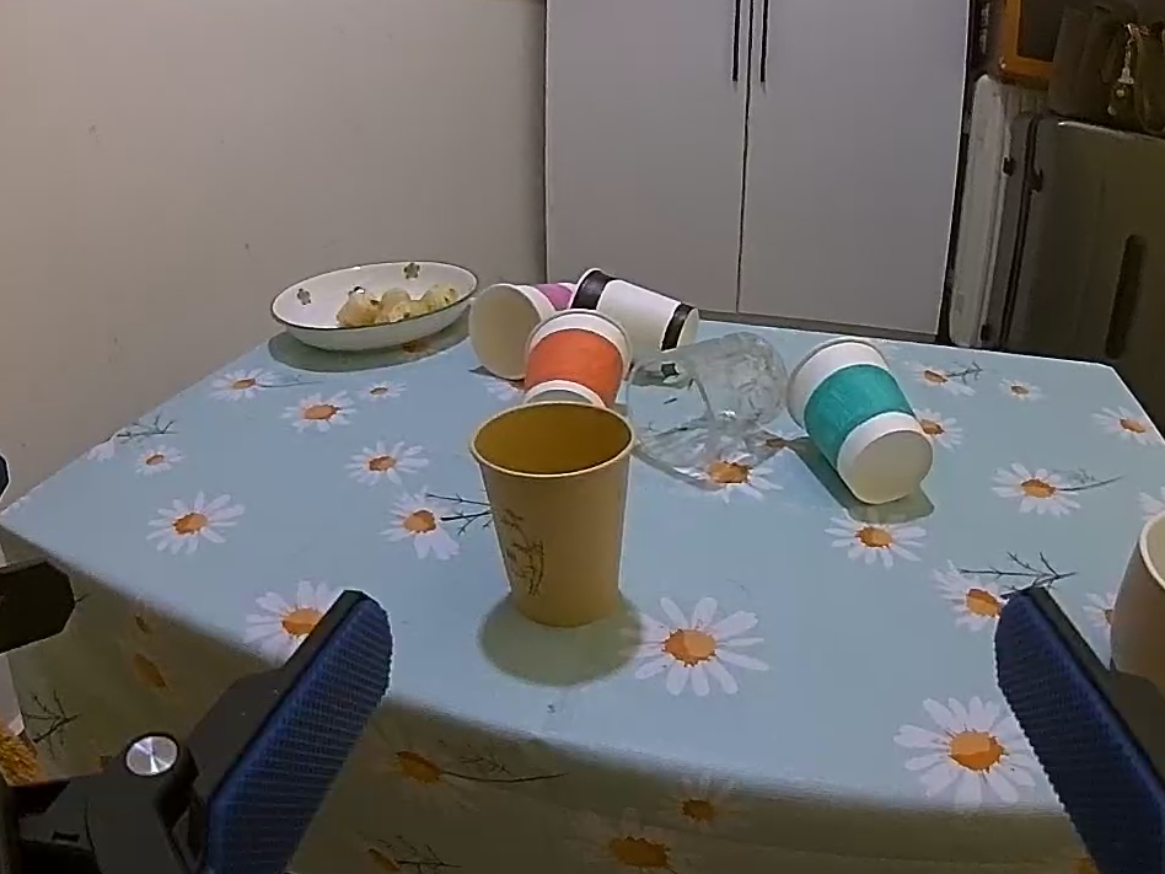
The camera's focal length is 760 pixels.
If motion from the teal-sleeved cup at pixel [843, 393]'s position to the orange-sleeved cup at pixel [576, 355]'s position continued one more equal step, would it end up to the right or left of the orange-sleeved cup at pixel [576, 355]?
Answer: Left
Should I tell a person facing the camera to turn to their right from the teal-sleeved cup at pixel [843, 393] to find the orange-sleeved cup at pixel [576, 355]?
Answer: Yes
